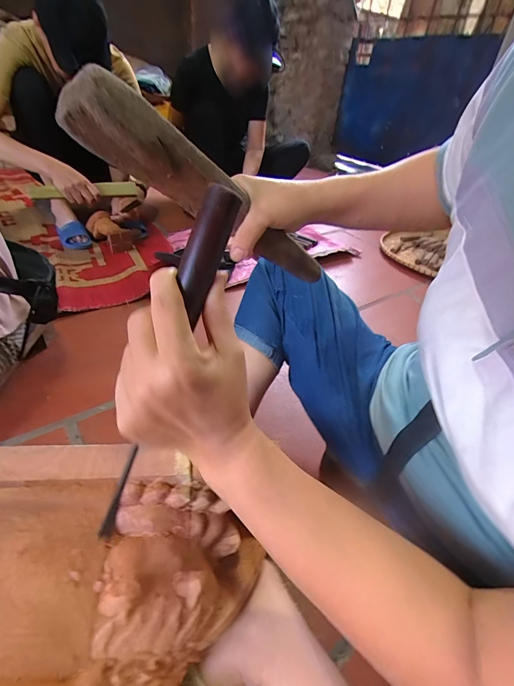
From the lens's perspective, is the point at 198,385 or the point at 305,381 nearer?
the point at 198,385

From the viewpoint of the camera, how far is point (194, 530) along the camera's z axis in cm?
32.1

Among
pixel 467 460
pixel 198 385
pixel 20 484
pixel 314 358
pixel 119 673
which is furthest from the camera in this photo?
pixel 314 358

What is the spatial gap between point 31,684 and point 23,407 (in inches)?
18.52

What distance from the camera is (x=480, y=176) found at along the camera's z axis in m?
0.247

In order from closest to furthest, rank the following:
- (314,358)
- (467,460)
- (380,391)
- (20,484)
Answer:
(467,460) < (20,484) < (380,391) < (314,358)

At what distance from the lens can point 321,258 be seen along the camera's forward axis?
48.23 inches

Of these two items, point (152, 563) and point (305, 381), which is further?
point (305, 381)

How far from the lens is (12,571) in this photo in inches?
10.90

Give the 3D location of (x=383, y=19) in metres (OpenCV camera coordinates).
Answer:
(0.733, -1.866, 1.987)

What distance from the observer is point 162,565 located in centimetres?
29.9

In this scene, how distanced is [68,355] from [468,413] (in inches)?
30.20

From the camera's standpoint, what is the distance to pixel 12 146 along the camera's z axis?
88.1 cm

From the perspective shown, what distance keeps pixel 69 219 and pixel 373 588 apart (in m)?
1.330

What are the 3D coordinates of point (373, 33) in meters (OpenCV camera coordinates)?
(0.689, -1.823, 2.030)

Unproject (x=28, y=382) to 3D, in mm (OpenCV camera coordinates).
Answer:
(-437, 75, 658)

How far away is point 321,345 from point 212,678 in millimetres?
385

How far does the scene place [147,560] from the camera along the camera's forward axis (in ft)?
0.979

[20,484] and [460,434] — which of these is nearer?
[460,434]

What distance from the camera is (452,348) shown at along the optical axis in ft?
0.828

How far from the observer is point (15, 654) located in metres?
0.253

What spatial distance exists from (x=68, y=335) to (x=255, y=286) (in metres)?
0.504

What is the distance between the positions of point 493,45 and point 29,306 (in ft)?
7.722
